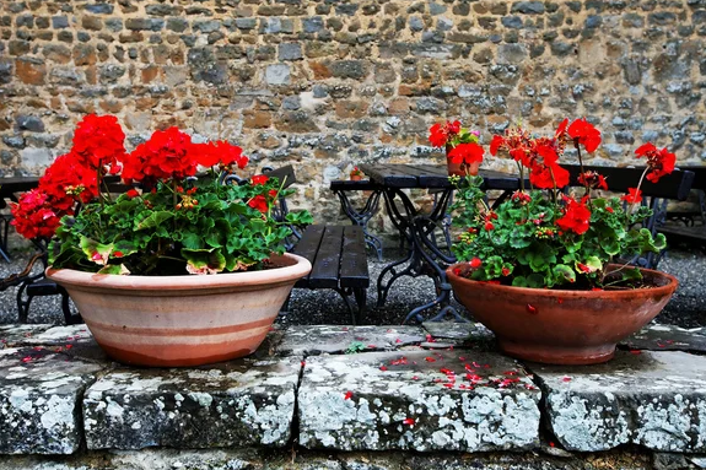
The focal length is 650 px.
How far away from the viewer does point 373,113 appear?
5847mm

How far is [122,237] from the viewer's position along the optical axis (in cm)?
156

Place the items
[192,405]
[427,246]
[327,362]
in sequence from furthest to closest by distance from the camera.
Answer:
[427,246] > [327,362] > [192,405]

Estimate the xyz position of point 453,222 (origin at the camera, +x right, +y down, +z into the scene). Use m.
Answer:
(0.26, -0.03, 1.71)

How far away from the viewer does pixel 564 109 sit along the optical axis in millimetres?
5883

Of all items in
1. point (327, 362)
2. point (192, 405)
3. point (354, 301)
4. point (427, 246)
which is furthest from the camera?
point (354, 301)

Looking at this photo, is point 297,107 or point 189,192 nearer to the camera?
point 189,192

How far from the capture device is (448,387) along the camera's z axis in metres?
1.42

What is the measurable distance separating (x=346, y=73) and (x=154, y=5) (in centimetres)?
179

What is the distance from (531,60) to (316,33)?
194cm

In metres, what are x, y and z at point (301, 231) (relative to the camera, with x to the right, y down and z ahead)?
(-0.36, -0.03, 4.51)

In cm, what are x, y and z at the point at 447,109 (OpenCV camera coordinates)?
(85, -113, 587)

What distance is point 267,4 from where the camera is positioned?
5736 mm

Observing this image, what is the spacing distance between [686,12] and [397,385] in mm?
5715

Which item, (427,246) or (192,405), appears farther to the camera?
(427,246)

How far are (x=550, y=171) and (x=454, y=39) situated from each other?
14.9ft

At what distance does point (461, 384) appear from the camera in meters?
1.44

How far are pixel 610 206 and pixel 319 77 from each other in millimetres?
4538

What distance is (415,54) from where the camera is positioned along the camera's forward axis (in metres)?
5.81

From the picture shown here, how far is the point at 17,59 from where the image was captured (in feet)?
18.6

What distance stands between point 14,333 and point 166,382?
0.76 meters

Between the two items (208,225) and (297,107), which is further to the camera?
(297,107)

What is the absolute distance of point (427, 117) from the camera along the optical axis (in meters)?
5.87
